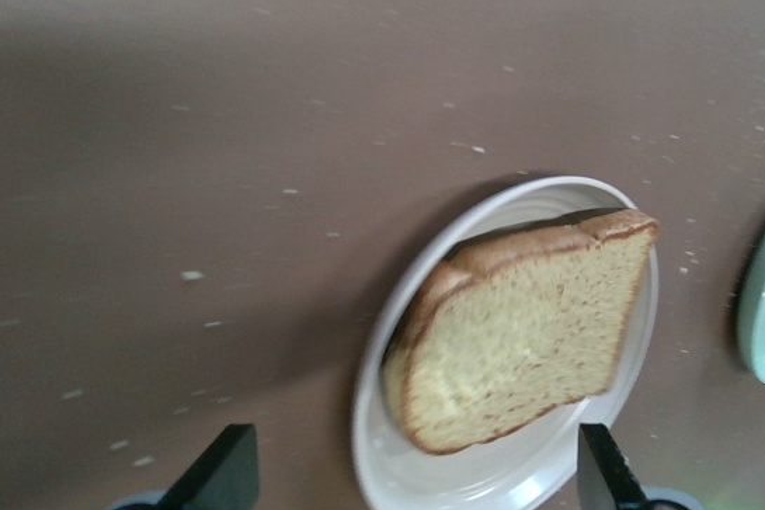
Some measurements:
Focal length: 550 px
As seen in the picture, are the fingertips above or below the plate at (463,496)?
Above

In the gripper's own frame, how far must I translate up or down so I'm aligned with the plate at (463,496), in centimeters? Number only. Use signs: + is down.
9.2

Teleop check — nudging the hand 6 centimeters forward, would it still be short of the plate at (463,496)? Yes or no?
Yes

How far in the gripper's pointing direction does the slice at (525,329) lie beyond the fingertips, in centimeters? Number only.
9.3

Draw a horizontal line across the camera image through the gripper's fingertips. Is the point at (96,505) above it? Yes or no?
No

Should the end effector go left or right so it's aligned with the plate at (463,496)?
right

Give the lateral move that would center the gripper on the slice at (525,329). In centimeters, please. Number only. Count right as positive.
4.4

